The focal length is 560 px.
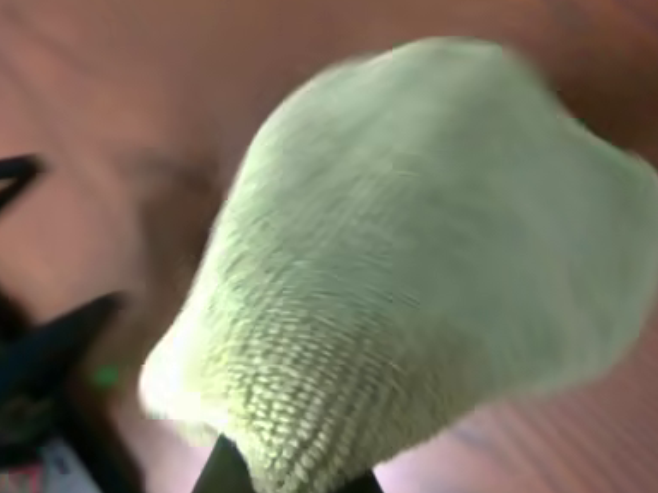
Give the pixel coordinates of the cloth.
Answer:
(420, 252)

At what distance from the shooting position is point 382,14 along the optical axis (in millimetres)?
321

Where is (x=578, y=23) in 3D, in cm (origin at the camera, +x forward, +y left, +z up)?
(27.9, -12.1, 10.9)

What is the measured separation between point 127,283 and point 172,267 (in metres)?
0.044

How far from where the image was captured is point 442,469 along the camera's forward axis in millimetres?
298

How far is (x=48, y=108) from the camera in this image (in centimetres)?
44.3

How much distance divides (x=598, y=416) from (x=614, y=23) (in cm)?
18.6

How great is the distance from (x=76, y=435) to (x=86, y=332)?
0.623 feet

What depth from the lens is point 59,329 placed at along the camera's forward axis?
0.795 feet

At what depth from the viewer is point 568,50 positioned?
281 mm

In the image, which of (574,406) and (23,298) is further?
(23,298)

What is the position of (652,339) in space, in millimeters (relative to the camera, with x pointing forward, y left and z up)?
(263, -144, -42)

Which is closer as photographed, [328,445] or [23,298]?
[328,445]

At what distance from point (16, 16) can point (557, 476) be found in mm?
536

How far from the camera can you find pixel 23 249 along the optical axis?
45.2 centimetres

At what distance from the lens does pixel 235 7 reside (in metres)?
0.366

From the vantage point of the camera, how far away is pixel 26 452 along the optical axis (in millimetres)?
384
